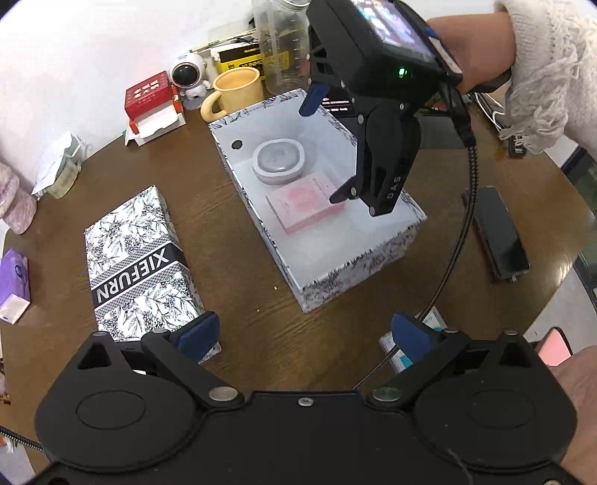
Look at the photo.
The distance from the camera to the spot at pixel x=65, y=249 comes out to 423 mm.
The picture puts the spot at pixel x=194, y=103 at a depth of 555 mm.
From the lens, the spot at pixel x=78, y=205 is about 474 mm away.
